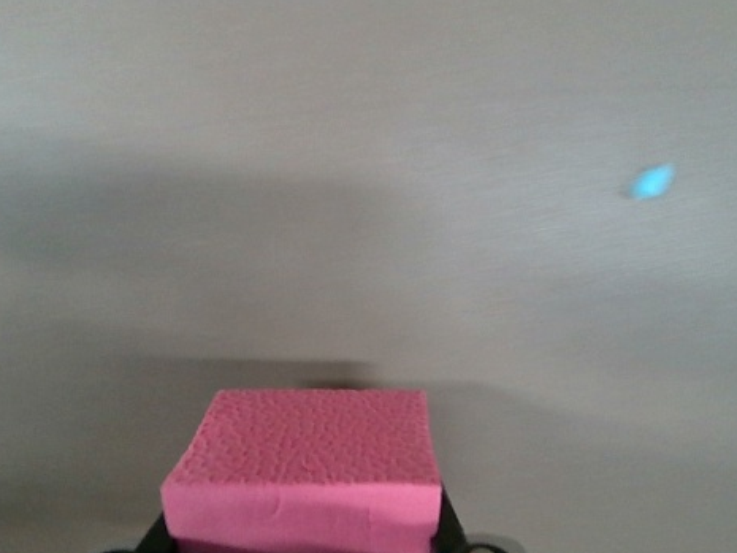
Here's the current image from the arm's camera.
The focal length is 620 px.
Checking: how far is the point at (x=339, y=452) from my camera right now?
roughly 13.3 cm
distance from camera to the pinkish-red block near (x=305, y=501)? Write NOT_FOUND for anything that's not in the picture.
roughly 12.1 cm
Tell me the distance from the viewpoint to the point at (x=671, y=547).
roughly 22.3 cm
